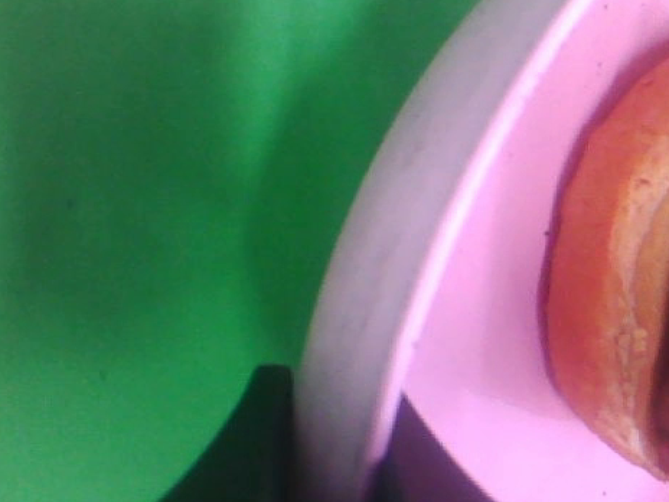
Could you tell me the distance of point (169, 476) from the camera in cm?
16.7

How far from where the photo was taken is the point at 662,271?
134mm

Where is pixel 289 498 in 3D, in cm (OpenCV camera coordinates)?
(-0.6, 3.2, 9.5)

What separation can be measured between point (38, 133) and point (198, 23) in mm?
40

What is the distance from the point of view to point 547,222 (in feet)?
0.479

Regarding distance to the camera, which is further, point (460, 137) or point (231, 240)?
point (231, 240)

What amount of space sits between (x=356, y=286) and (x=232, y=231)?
0.259 feet

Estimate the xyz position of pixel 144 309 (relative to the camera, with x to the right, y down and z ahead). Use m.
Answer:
(-0.041, 0.013, 0.155)

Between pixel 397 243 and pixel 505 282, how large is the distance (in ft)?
0.212

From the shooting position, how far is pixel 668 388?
5.21 inches

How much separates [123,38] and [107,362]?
67mm

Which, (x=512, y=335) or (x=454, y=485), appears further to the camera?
(x=512, y=335)

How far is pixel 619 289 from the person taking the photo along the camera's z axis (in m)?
0.133

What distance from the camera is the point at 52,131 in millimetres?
138

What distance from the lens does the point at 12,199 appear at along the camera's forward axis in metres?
0.136

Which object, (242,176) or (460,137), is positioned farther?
(242,176)

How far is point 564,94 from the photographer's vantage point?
0.139 metres

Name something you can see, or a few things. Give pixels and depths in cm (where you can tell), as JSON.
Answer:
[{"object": "round pink plate", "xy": [477, 344]}, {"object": "burger", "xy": [665, 300], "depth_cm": 13.5}]
